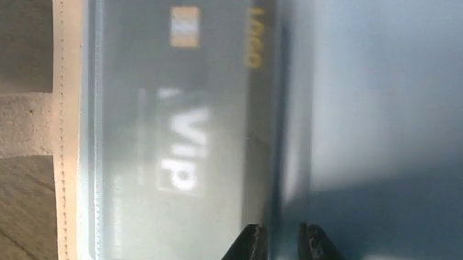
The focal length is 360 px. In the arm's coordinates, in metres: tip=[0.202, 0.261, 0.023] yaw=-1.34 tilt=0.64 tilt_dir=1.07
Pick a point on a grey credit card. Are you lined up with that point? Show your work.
Grey credit card: pixel (185, 71)
Going straight down, the gripper lands at: (290, 241)
Gap right in the picture ≈ -0.032 m
Gap up in the picture ≈ 0.049 m
Picture right, in the arm's axes = (cos(yaw), sin(yaw)) = (cos(-1.34), sin(-1.34)) = (0.229, -0.973)
Picture up, in the arm's axes = (-sin(yaw), cos(yaw)) = (0.973, 0.229)
Move = gap right · picture right + gap up · picture up = -0.032 · (0.229, -0.973) + 0.049 · (0.973, 0.229) = (0.040, 0.042) m
Goal = tip + move = (0.202, 0.261) + (0.040, 0.042) = (0.242, 0.303) m
Length of the move = √(0.040² + 0.042²) = 0.058 m
Lined up (within 0.02 m)? 0.058 ≥ 0.02, so no
